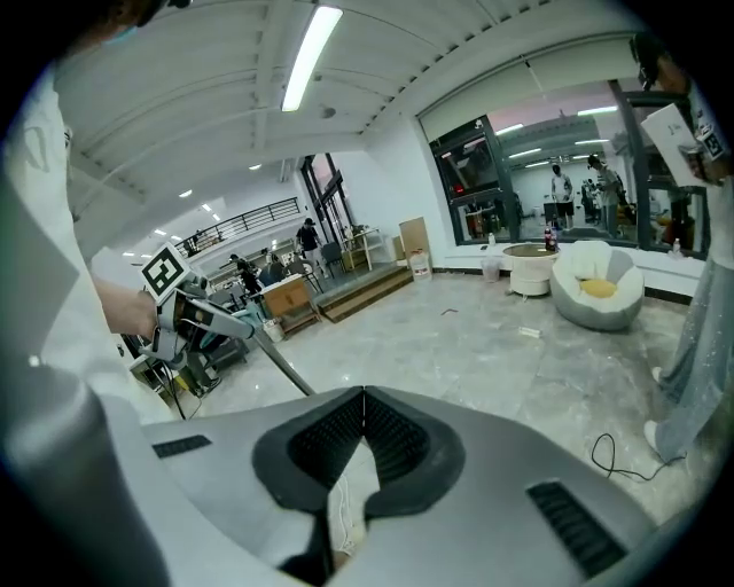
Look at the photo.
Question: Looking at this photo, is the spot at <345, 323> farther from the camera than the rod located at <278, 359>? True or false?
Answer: True

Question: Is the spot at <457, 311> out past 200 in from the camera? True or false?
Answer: False

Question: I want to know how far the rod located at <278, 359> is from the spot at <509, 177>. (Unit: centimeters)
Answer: Roughly 280.7 cm

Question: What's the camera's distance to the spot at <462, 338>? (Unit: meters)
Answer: Roughly 1.270 m

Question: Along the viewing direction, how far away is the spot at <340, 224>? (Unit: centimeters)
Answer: Roughly 535.7 cm

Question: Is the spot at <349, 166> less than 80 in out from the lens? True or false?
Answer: False

